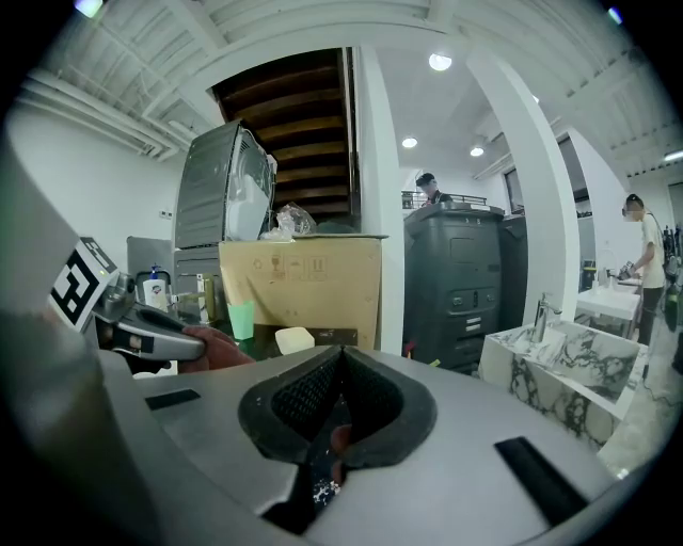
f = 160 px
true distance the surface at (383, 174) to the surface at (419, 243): 41.5 cm
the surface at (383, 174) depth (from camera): 63.4 cm
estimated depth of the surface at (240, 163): 82.2 cm
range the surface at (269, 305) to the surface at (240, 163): 94.0 cm
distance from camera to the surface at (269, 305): 46.1 cm
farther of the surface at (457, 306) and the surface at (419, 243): the surface at (419, 243)
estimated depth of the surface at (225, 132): 74.0 cm
